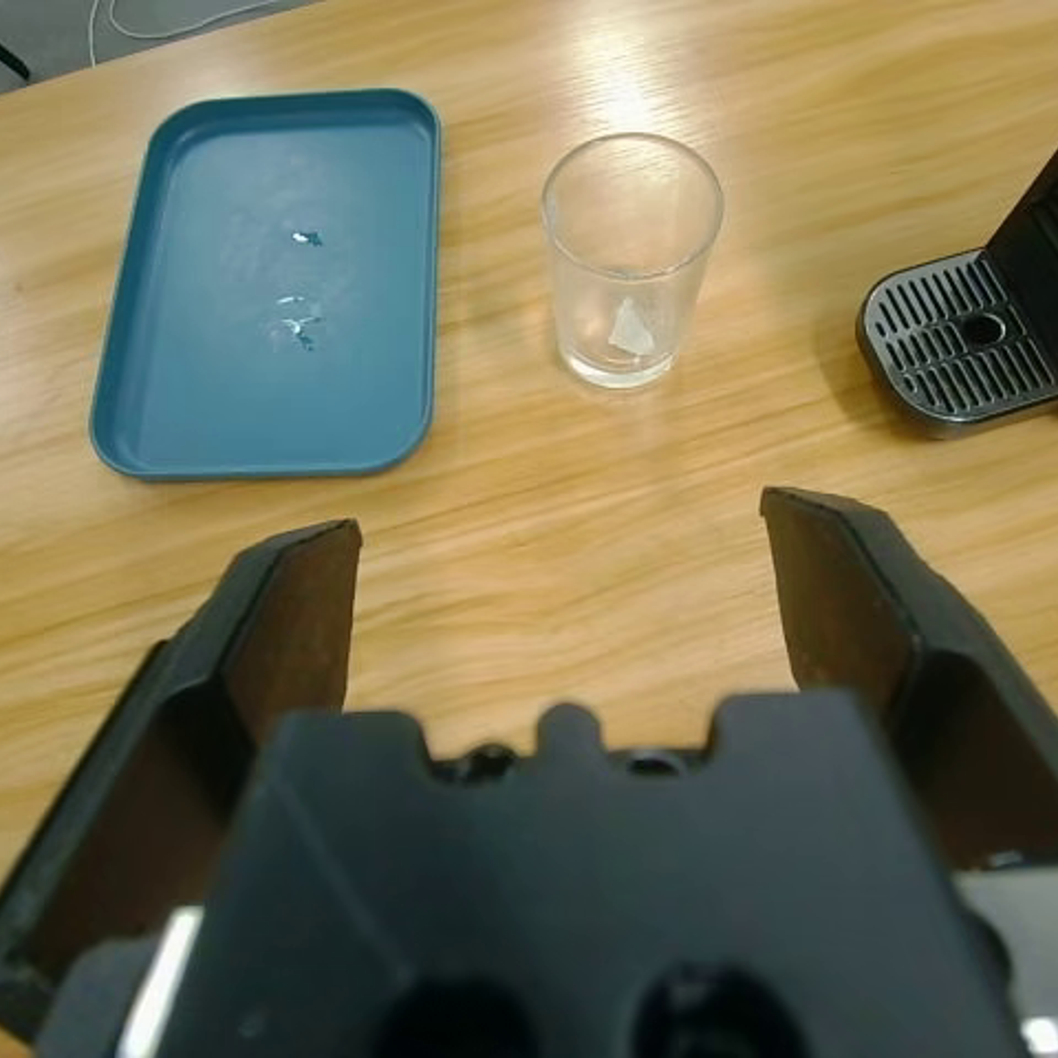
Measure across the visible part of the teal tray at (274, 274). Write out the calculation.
True size ≈ 17.2 cm
Opposite edges: (115, 285), (437, 285)
Size in pixels = 437 - 115 = 322 px
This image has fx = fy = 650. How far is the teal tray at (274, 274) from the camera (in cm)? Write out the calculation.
Depth = focal length × true size / size in pixels = 650 × 17.2 / 322 = 34.7 cm
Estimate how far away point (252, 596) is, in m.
0.09
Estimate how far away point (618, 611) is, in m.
0.30
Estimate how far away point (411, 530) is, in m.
0.31
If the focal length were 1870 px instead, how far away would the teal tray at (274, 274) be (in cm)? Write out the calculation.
Depth = focal length × true size / size in pixels = 1870 × 17.2 / 322 = 99.9 cm
